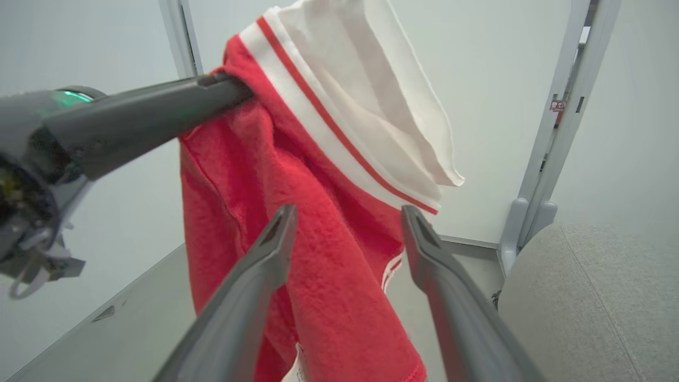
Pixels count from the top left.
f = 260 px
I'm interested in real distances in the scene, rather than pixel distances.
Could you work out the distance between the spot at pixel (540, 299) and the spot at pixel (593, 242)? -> 11.3 centimetres
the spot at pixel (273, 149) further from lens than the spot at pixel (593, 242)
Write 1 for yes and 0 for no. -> 0
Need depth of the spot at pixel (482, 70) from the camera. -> 58.0 centimetres
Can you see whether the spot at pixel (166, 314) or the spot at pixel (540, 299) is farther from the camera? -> the spot at pixel (166, 314)
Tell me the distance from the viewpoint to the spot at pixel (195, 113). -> 10.5 centimetres
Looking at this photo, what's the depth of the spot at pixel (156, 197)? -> 69.1 centimetres
